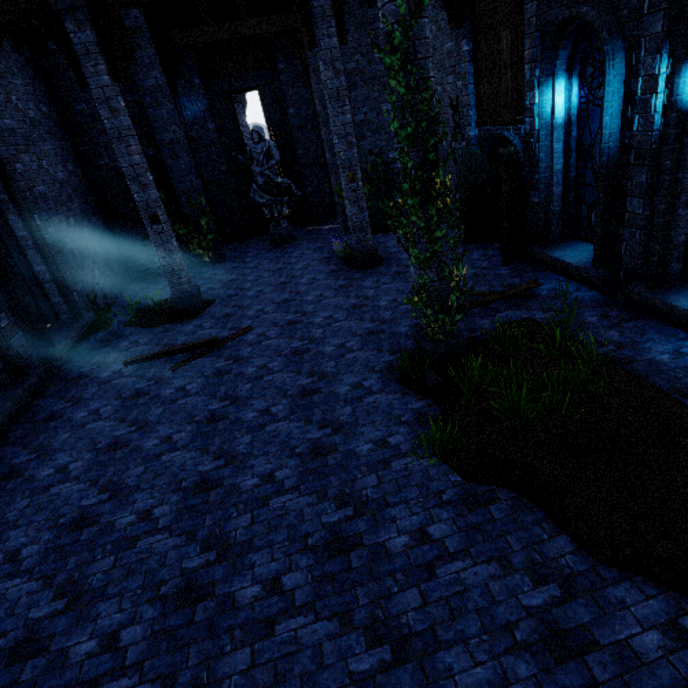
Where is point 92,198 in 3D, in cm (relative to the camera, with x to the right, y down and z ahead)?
(-794, -464, 1444)

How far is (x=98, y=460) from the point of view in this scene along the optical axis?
22.1 feet

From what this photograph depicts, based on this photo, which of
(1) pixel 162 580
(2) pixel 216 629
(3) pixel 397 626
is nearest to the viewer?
(3) pixel 397 626

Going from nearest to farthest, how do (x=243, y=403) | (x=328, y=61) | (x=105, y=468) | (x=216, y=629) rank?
(x=216, y=629) < (x=105, y=468) < (x=243, y=403) < (x=328, y=61)

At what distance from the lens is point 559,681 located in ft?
10.2

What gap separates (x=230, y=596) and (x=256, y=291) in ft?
29.6

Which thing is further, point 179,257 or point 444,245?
point 179,257

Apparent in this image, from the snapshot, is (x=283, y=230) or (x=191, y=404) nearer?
(x=191, y=404)

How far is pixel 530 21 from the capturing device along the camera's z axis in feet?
26.2

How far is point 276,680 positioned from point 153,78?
15.3m

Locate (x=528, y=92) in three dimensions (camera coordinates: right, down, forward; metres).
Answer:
(3.75, -5.11, 8.64)

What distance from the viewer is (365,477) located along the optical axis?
527 cm

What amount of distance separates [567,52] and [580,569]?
8.32 metres

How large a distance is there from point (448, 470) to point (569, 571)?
1.61 m

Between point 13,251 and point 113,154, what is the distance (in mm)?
5729

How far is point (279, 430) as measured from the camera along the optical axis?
6453mm

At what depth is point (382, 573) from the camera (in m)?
4.14

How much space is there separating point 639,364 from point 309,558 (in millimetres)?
5177

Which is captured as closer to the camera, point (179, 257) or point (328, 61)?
point (328, 61)

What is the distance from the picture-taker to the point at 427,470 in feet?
16.9

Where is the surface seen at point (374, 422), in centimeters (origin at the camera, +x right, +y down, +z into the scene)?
(44, 109, 616)

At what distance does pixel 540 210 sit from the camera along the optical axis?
8.95 m

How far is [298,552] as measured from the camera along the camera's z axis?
4.55 m
